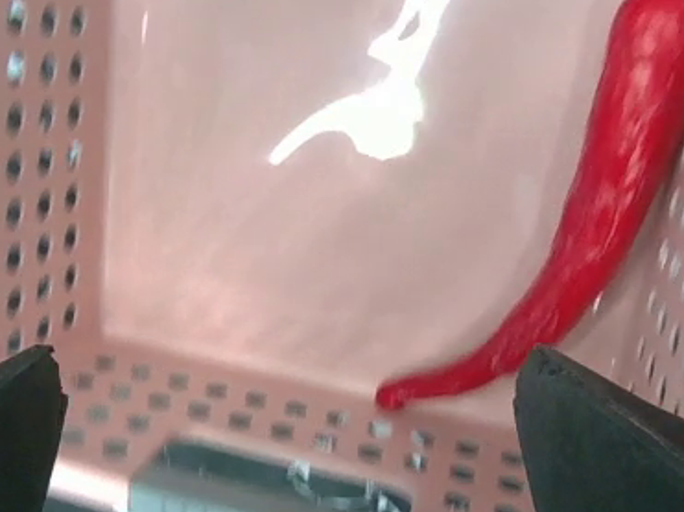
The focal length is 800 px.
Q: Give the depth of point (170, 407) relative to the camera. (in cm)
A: about 27 cm
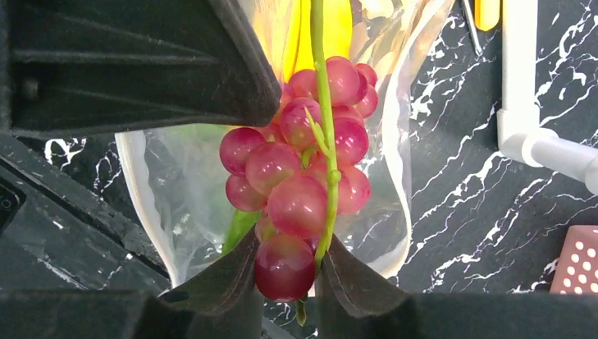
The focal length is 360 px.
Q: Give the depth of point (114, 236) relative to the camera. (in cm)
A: about 36 cm
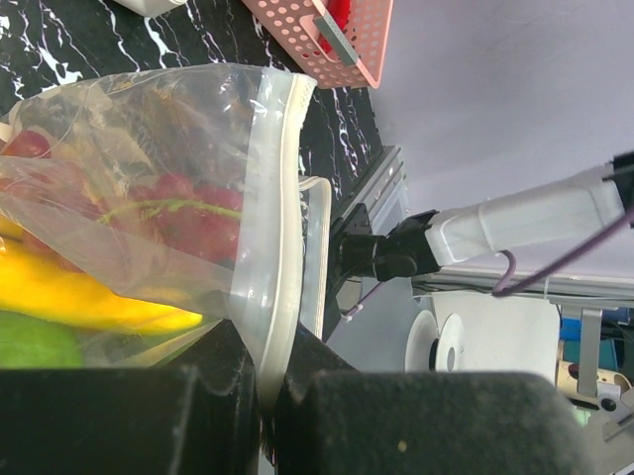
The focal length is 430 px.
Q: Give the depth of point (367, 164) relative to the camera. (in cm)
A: about 74 cm
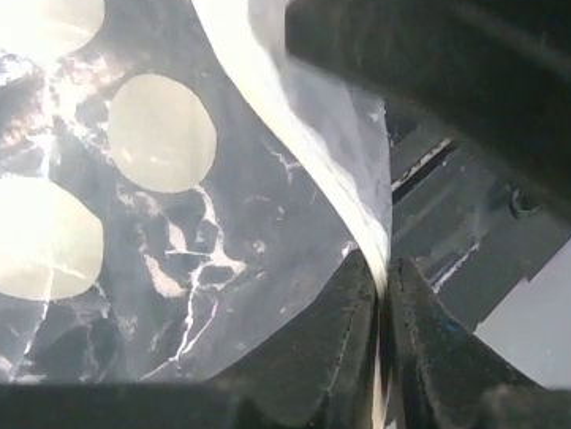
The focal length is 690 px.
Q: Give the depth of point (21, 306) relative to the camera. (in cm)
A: about 28 cm
